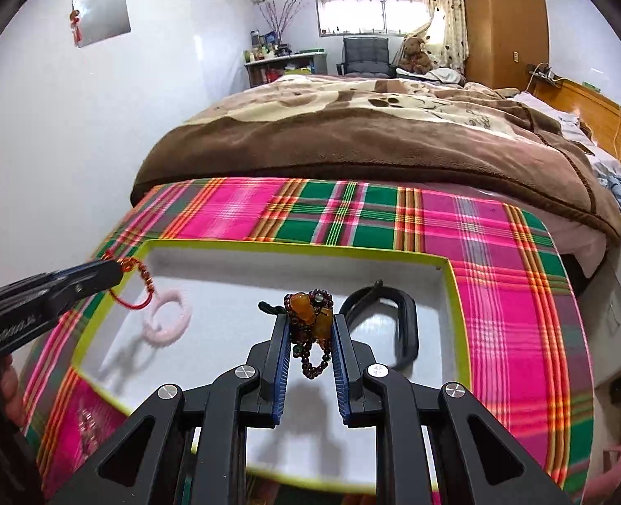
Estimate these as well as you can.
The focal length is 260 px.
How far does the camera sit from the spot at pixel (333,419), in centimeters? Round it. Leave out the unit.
13
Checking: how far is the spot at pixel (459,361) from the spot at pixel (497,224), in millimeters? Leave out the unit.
191
